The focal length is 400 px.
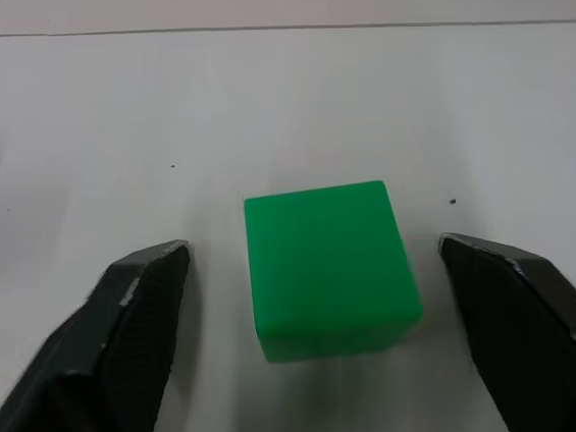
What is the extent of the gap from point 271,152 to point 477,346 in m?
0.07

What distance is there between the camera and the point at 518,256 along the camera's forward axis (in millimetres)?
76

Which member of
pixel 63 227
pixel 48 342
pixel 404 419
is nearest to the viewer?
pixel 48 342

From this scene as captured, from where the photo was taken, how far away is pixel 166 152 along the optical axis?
0.373 ft

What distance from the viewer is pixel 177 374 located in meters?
0.09

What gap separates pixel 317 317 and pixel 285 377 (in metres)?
0.02

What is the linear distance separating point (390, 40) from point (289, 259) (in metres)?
0.10

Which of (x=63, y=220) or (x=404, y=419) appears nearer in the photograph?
(x=404, y=419)

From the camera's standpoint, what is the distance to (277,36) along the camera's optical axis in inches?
5.42

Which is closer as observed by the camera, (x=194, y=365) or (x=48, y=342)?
(x=48, y=342)

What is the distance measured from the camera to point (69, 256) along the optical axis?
0.10 m

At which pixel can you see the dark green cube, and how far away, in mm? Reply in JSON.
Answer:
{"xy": [327, 269], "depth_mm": 74}

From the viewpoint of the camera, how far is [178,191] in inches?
4.23

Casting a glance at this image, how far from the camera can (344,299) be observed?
0.07 metres

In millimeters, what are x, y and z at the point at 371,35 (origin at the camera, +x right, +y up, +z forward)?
(28, 62, 138)

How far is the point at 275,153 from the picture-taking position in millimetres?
113

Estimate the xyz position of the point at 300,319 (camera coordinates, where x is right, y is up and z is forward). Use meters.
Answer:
(0.002, -0.018, 0.069)

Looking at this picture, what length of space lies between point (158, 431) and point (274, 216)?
0.162 ft
